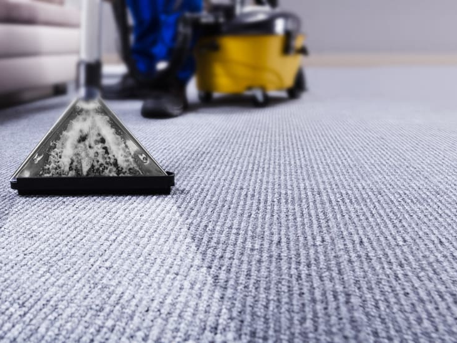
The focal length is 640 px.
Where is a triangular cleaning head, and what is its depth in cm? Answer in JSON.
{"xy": [89, 157], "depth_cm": 100.6}
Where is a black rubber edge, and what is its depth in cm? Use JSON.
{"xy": [94, 185], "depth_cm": 99.9}
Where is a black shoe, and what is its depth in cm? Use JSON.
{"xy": [125, 89], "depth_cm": 205.0}
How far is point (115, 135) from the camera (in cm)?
100.8
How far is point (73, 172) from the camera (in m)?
1.00
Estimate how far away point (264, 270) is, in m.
0.81
